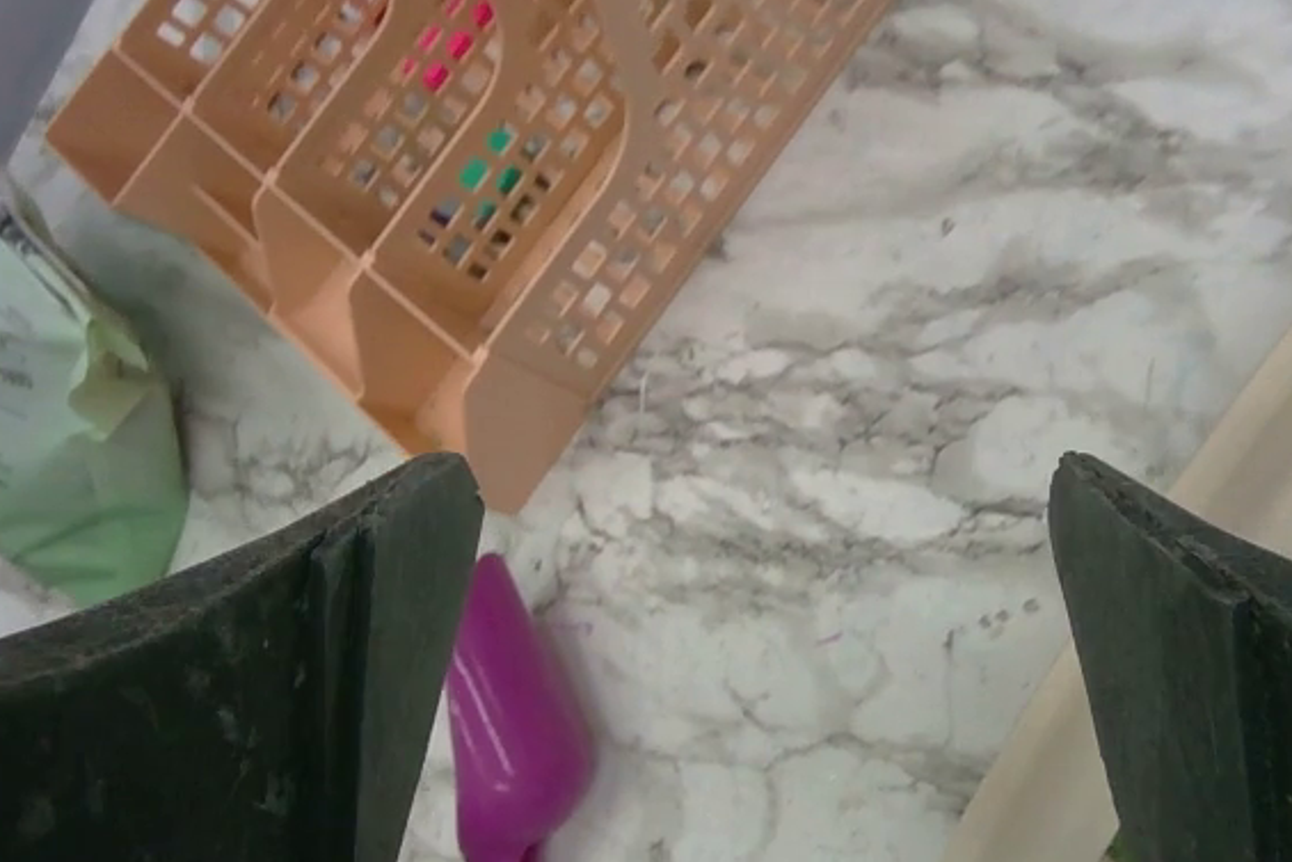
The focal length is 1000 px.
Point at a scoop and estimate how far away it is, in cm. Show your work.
Pixel: (522, 744)
Edge pixels: (452, 727), (582, 717)
Size in the image = √((582 − 452)² + (727 − 717)²) = 130 px
Actual size ≈ 5.1 cm
Depth = focal length × actual size / size in the image = 1000 × 5.1 / 130 = 39.2 cm
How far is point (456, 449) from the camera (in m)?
0.493
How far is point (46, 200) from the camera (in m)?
0.651
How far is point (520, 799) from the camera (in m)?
0.384
